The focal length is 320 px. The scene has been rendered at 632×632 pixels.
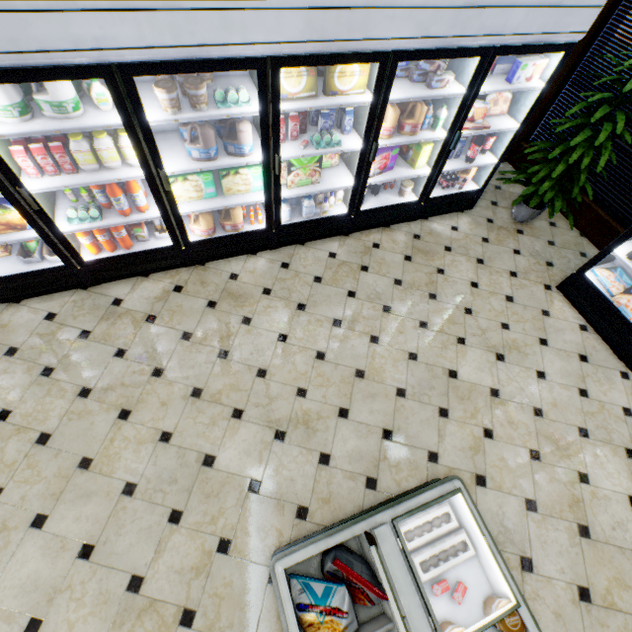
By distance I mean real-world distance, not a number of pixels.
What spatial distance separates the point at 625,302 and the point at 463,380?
207 cm

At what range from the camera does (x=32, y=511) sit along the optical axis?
2406mm

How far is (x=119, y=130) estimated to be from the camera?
253cm

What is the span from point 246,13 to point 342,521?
11.1 feet

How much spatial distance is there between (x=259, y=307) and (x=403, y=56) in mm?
2613

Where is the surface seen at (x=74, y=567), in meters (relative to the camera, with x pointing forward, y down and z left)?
(2.26, 1.80, 1.73)

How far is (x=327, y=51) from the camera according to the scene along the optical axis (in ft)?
7.85

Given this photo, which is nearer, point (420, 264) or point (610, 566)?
point (610, 566)

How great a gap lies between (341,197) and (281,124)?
4.11 ft

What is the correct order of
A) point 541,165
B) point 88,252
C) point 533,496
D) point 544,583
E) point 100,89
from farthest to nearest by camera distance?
point 541,165 > point 88,252 > point 533,496 > point 544,583 > point 100,89

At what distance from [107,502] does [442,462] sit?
2809mm

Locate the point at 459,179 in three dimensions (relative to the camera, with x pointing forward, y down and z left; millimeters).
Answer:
(4457, -1929, -2027)

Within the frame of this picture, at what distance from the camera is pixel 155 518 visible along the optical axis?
2449 millimetres

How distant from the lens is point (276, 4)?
6.72 feet

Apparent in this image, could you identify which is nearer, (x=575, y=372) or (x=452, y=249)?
(x=575, y=372)

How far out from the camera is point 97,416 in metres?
2.79

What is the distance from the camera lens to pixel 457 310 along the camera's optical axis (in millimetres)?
3744

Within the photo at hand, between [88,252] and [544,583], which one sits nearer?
[544,583]

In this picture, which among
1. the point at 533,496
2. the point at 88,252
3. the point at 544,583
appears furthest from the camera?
the point at 88,252

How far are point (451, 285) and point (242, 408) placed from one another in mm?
2855

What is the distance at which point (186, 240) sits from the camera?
11.1ft

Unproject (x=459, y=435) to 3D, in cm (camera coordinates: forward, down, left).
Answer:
(298, 113, -136)

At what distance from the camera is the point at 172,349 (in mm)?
3178
